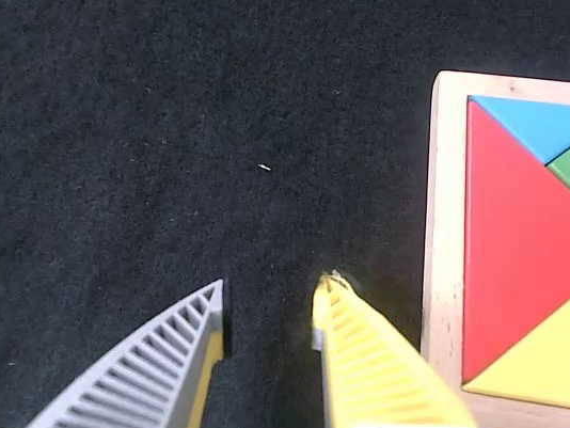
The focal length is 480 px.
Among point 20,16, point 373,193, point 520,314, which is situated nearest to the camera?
point 520,314

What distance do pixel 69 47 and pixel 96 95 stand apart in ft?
0.087

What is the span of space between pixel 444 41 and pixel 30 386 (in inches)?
7.41

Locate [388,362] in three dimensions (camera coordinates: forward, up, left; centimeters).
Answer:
(10.3, -3.1, -2.1)

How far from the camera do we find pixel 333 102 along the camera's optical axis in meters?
0.181

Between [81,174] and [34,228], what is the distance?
0.025 m

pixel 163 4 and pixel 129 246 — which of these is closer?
pixel 129 246

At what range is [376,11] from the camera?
194 mm

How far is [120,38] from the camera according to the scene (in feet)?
0.628

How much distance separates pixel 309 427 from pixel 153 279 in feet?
0.219

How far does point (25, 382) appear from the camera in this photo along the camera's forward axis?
0.483 ft

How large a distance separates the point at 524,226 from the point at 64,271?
0.149 meters

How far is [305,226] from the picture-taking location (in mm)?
164

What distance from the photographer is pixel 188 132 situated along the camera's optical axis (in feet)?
0.580

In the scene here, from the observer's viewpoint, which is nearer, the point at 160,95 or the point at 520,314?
the point at 520,314

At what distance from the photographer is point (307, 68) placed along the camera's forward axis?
0.609 feet

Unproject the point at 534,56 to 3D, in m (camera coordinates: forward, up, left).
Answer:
(0.186, 0.058, -0.091)

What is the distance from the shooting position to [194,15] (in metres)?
0.195

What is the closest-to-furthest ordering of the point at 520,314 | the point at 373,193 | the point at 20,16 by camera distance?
the point at 520,314 → the point at 373,193 → the point at 20,16

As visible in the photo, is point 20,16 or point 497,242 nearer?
point 497,242

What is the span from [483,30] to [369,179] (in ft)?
0.250

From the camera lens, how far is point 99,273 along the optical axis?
0.159 m

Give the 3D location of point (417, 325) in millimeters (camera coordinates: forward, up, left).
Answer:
(153, -34, -41)
